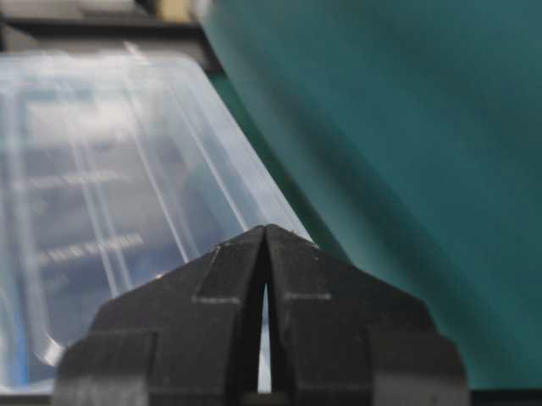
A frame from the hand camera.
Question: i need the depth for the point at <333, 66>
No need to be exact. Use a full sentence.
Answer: The point at <333, 66> has a depth from the camera of 58 cm.

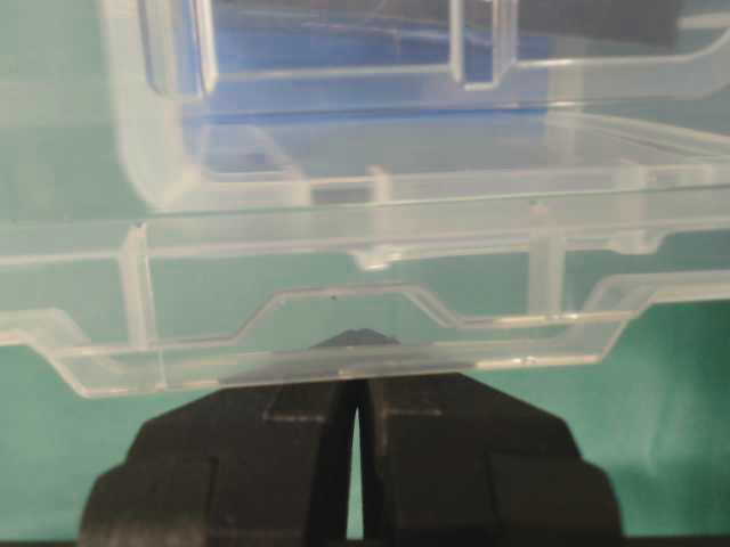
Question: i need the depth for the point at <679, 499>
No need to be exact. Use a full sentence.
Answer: The point at <679, 499> has a depth from the camera of 43 cm.

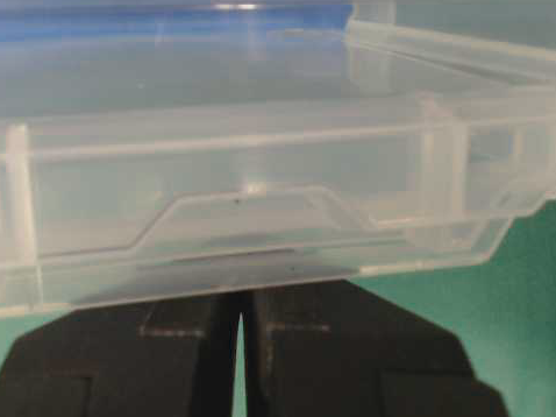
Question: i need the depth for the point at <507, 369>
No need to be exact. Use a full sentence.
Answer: The point at <507, 369> has a depth from the camera of 34 cm.

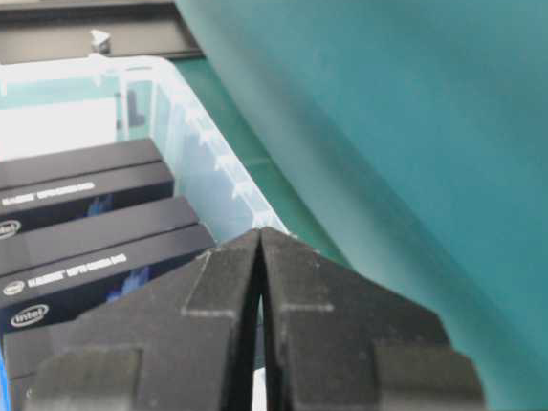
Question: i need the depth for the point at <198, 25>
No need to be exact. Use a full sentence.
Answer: The point at <198, 25> has a depth from the camera of 85 cm.

